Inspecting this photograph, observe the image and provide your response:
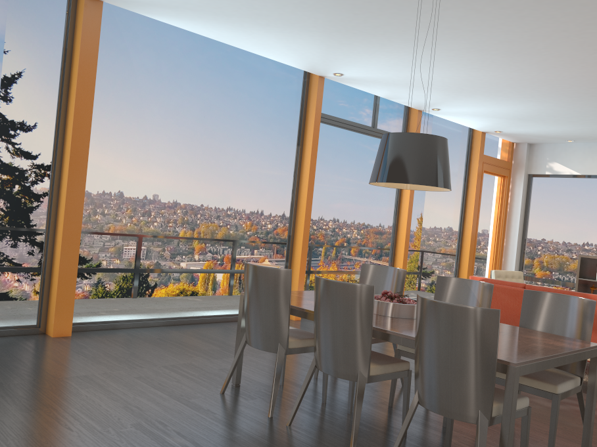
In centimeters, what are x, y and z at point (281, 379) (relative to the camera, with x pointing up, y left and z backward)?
(-121, 14, -453)

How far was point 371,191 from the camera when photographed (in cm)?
865

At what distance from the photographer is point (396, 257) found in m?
9.10

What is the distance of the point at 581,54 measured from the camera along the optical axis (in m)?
5.68

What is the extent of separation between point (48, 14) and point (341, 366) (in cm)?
414

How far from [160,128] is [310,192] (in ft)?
7.19

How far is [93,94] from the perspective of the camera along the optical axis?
17.7ft

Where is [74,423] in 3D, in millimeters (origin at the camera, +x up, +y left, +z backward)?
(-1158, 1293, -3342)

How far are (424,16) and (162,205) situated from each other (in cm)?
322

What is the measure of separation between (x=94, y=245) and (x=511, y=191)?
8287 mm

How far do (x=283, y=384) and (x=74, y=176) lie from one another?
8.84 feet

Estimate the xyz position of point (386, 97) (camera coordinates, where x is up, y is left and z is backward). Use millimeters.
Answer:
(1798, -1248, -8326)

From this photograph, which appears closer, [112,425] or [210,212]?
[112,425]

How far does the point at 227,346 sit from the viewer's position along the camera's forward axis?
564cm

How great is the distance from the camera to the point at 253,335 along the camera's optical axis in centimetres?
403

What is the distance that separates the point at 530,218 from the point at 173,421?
9318mm

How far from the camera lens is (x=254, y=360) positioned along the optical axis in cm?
521

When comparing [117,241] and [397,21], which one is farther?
[117,241]

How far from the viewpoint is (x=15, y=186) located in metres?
5.15

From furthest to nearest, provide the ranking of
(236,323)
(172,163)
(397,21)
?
1. (236,323)
2. (172,163)
3. (397,21)

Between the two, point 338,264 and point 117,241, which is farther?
point 338,264

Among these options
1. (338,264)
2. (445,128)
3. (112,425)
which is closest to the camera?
(112,425)

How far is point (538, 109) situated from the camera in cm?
823
